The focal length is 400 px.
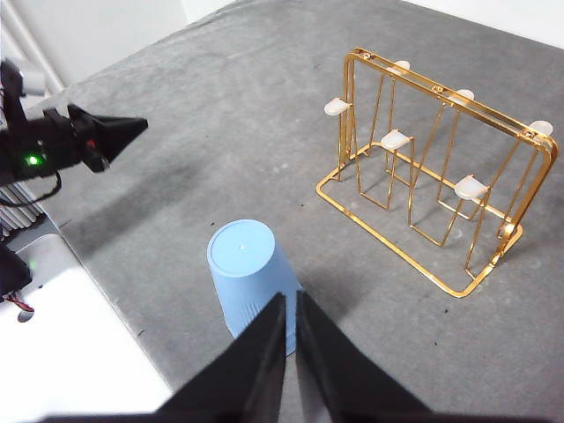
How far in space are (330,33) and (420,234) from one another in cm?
49.9

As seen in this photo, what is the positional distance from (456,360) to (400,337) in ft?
0.180

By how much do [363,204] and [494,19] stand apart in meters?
0.490

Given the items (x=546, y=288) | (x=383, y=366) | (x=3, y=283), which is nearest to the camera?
(x=383, y=366)

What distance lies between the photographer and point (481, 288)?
1.405 ft

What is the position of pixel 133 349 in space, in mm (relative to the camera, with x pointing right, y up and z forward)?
(-168, -150, 431)

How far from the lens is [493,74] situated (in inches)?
25.59

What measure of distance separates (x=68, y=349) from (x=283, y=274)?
276 millimetres

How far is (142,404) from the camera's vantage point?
39.4 centimetres

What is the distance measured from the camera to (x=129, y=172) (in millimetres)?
608

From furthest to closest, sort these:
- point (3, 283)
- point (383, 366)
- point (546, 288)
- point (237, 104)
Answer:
point (237, 104) > point (3, 283) > point (546, 288) > point (383, 366)

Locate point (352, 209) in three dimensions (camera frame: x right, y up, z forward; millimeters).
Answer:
(83, 1, 514)

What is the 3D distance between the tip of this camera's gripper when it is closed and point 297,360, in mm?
16

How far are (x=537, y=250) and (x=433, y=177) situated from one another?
0.149 m

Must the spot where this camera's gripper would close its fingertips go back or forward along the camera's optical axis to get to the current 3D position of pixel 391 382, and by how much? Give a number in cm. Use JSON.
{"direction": "back", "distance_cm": 4.8}

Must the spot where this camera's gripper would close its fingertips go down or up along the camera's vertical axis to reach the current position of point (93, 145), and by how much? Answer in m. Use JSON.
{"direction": "up", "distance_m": 0.102}

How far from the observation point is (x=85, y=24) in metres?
1.351

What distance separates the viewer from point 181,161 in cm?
61.0

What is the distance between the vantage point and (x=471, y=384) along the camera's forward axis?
37.2cm

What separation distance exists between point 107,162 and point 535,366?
50.0 cm

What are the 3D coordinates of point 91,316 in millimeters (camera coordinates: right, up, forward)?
(-228, -123, 461)

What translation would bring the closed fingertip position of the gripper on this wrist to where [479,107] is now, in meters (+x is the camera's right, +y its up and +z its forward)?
(0.168, 0.121, 0.230)

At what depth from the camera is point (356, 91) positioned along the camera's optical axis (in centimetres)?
66.7

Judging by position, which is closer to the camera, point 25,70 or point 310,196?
point 25,70

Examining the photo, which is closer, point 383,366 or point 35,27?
point 383,366

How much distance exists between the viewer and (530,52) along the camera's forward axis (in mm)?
675

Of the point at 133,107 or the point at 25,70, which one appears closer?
the point at 25,70
